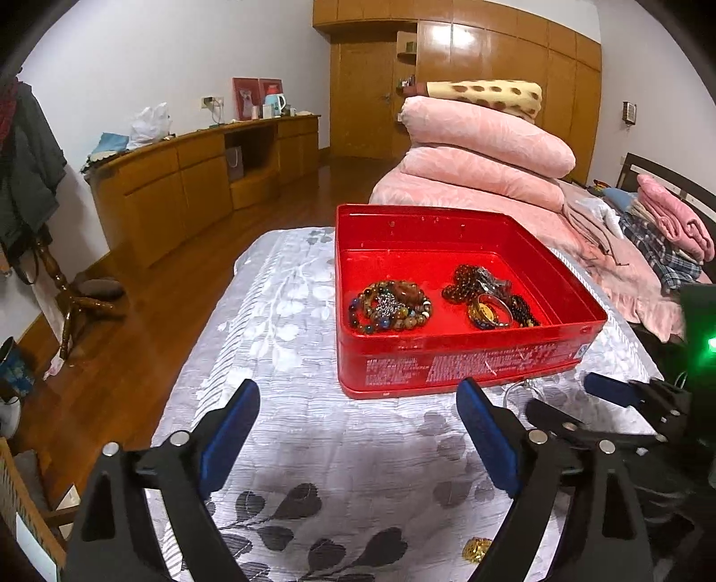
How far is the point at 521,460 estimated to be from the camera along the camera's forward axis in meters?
0.061

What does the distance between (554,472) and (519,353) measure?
0.484 ft

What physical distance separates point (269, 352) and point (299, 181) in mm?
2444

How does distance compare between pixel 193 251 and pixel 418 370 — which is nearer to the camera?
pixel 418 370

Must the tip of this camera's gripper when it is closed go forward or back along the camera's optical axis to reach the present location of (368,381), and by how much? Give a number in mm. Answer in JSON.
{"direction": "forward", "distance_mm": 54}

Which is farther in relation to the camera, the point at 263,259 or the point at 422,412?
the point at 263,259

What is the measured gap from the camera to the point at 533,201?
2.622 feet

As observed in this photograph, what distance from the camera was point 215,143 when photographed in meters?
1.296

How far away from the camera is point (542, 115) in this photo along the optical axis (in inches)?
80.38

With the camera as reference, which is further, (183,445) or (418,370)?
(418,370)

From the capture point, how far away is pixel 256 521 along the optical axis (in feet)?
0.399

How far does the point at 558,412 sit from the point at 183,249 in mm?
1730

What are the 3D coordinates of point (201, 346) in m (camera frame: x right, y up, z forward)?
(-0.150, -0.039, 0.231)

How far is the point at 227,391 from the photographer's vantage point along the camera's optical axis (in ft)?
0.642

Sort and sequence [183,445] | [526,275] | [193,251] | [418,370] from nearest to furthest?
[183,445], [418,370], [526,275], [193,251]

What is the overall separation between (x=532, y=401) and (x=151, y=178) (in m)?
1.576

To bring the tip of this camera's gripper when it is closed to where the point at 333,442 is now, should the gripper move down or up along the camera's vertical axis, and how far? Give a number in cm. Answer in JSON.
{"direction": "down", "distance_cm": 5.9}

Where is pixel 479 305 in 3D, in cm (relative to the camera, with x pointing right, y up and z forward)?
(12.7, 0.0, 27.0)

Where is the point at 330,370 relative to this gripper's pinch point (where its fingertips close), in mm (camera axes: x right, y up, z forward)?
(-22, -19, 89)

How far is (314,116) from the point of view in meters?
2.211

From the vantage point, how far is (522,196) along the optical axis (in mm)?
801

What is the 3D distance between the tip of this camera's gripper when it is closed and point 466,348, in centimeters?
8.1

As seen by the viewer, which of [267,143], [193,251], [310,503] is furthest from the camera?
[267,143]

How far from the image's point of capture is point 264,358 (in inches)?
8.86

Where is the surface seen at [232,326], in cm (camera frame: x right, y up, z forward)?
(-12.4, -2.1, 25.2)

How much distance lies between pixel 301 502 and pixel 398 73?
12.672 ft

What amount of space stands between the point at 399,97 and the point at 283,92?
1.502 m
